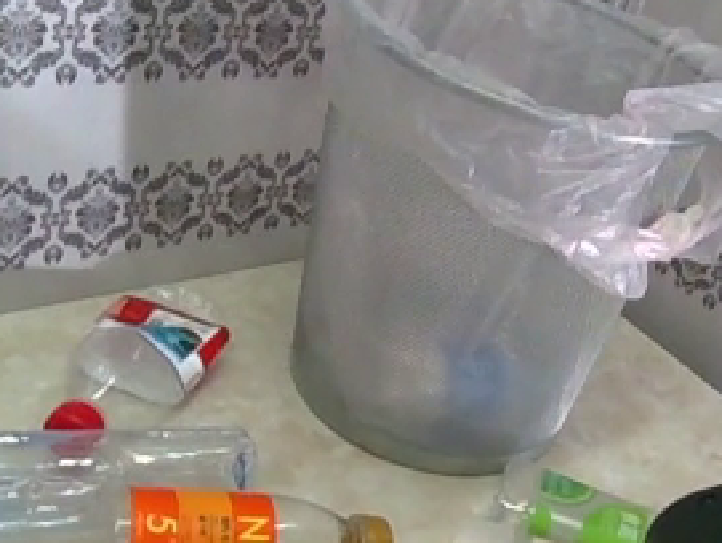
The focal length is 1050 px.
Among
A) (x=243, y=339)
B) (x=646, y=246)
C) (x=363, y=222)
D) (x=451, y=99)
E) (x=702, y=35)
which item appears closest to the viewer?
(x=451, y=99)

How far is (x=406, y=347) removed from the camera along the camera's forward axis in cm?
67.1

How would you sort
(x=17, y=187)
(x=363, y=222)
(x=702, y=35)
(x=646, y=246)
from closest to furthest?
(x=646, y=246) → (x=363, y=222) → (x=17, y=187) → (x=702, y=35)

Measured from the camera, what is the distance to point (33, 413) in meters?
0.69

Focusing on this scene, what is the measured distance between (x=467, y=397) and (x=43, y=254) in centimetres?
30.9

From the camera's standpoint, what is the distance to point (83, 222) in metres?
0.77

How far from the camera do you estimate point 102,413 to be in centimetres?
68.2

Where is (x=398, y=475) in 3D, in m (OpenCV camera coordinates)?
(0.026, 0.138, 0.708)

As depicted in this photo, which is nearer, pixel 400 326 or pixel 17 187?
pixel 400 326

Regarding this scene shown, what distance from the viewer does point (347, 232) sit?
664mm

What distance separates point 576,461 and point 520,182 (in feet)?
0.93

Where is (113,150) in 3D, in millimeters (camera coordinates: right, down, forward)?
(-165, -81, 751)

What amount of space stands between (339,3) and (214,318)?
290mm

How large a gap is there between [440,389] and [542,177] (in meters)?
0.18

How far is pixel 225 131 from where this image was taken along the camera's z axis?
2.610 feet

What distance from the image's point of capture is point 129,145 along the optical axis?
2.479ft

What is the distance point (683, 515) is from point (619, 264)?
0.29 meters

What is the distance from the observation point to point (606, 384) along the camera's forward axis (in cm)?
85.4

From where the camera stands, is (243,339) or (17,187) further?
(243,339)

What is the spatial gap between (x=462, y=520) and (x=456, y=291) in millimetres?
160

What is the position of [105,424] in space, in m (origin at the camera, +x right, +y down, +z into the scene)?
(-0.149, 0.092, 0.647)

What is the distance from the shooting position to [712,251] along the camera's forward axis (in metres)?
0.65

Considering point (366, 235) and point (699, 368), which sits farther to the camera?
point (699, 368)
